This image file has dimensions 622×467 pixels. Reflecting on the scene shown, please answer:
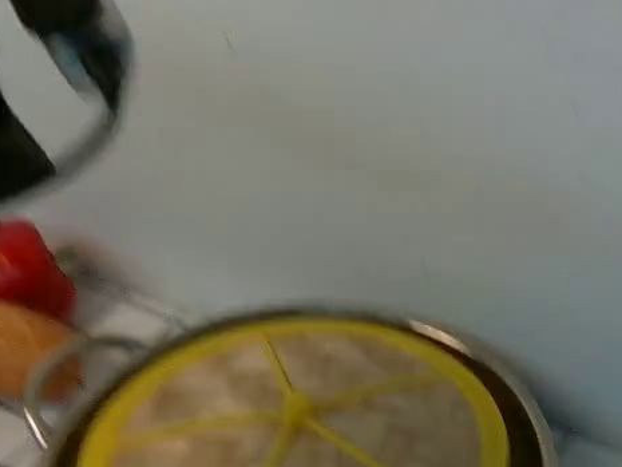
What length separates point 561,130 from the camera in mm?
625

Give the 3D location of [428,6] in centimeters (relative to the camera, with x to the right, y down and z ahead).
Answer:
(6.0, -11.5, 62.0)

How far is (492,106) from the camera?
0.637 m

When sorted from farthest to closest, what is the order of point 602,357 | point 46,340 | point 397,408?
point 46,340 → point 602,357 → point 397,408

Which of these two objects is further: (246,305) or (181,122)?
(246,305)

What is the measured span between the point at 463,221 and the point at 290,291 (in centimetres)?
16.1

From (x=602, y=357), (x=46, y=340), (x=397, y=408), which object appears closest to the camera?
(x=397, y=408)

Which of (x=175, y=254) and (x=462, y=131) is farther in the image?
(x=175, y=254)

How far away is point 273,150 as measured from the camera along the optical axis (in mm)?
738

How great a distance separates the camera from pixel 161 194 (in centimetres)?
81.6

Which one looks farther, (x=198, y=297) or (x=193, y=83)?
(x=198, y=297)

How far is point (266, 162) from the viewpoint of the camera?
2.454 feet

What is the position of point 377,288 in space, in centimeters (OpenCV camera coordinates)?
(4.2, 3.5, 77.0)

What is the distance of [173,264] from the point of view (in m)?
0.855

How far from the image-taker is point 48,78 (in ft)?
2.615

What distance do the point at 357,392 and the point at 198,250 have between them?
0.223 m

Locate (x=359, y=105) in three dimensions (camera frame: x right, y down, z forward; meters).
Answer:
(0.027, -0.072, 0.682)

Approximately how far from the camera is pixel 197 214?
0.810m

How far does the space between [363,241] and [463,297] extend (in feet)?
0.233

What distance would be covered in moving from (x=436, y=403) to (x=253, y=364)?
0.103 m

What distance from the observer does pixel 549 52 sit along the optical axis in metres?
0.600

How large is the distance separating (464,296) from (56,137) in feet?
0.965
